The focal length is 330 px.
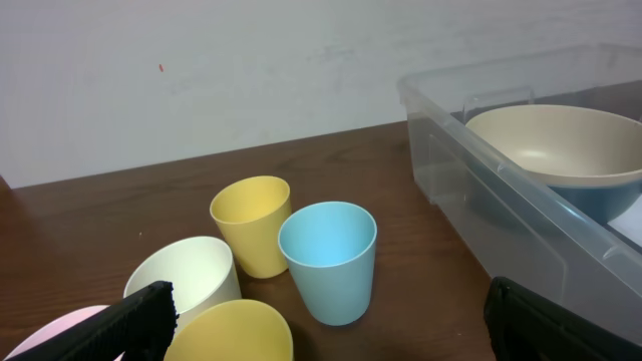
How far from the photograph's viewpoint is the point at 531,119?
387 mm

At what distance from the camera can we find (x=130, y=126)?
55.3 centimetres

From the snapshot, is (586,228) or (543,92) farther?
(543,92)

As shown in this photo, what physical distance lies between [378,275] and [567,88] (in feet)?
1.139

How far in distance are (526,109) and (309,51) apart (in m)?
0.321

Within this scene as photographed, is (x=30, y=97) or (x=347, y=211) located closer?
(x=347, y=211)

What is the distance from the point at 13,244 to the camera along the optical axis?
1.441 feet

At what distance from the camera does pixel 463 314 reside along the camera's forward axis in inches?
10.43

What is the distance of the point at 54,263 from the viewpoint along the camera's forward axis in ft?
1.285

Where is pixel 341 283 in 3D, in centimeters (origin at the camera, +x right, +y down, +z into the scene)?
(1.4, 7.4, 23.7)

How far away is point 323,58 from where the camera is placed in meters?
0.529

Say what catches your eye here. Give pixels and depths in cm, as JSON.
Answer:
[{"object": "container", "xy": [471, 171], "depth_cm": 25.9}]

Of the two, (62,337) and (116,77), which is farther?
(116,77)

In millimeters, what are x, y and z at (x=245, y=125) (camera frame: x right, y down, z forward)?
(-137, -98, 574)

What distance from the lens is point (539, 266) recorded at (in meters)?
0.209

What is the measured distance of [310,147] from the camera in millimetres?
566

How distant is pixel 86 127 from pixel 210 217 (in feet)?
1.011

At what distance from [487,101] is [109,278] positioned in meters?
0.493
